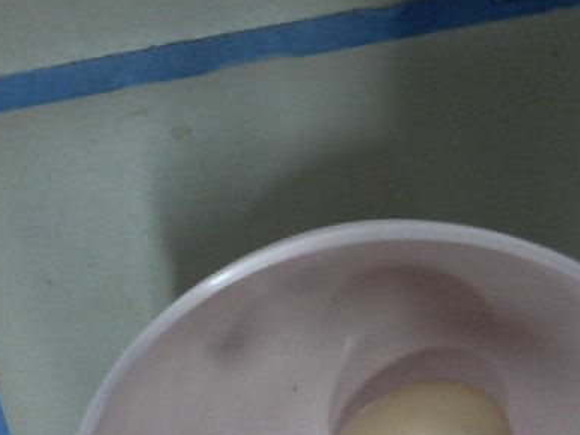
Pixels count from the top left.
> I want to know how far the surface at x=234, y=167 is from the camera.
(A) 103 millimetres
(B) 208 millimetres
B
> How far back from the lens is the surface at x=437, y=349?
(A) 213 millimetres
(B) 312 millimetres
A
> Find the depth of the surface at x=259, y=125.
(A) 861 millimetres
(B) 534 millimetres
(C) 331 millimetres
(D) 206 millimetres
D
> Estimate how far from the lens the surface at x=106, y=6 is.
(A) 427 millimetres
(B) 92 millimetres
(C) 43 millimetres
(D) 198 millimetres
D
> How far off is the surface at x=330, y=173 from whoever took this picture?
(A) 209 millimetres
(B) 123 millimetres
A
